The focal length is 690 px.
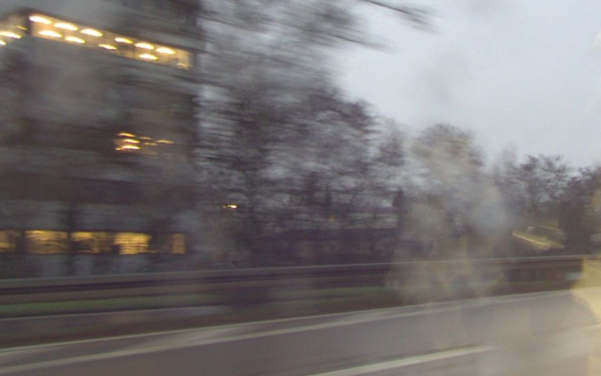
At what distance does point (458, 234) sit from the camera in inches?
1878

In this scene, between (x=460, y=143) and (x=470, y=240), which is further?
(x=470, y=240)

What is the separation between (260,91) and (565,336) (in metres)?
7.49

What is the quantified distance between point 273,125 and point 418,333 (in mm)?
8754

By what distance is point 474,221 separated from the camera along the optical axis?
161 ft

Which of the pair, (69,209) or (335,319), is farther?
(69,209)

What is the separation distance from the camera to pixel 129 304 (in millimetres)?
24150

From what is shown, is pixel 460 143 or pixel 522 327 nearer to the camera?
pixel 522 327

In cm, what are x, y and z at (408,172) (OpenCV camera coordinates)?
(737, -99, 4663)

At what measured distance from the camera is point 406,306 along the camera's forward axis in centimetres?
1226

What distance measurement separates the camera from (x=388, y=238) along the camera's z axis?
42.6 m

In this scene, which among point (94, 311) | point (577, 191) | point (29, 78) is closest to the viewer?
point (29, 78)

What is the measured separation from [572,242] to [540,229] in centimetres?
284

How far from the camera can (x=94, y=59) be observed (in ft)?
40.9

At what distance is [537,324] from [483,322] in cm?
79

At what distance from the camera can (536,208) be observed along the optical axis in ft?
176

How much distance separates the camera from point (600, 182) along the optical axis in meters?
63.3

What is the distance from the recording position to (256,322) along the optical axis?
10.2 meters

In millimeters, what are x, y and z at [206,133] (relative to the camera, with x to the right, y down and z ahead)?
(-2085, -1176, 15707)

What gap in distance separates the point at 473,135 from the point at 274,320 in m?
35.7

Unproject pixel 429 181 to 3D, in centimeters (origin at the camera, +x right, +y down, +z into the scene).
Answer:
(838, -41, 4413)

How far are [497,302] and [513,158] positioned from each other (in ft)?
156

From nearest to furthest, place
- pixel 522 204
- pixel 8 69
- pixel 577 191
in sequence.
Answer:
pixel 8 69, pixel 522 204, pixel 577 191
